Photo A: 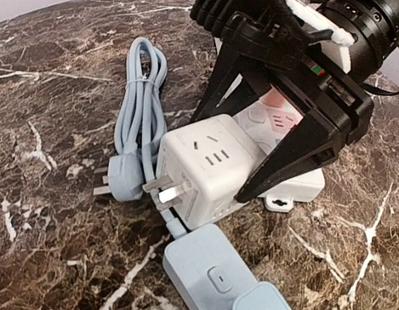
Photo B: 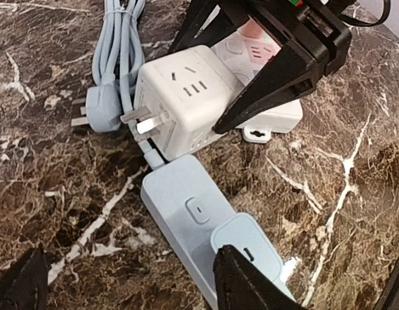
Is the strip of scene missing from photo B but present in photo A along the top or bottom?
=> top
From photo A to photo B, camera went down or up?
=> down
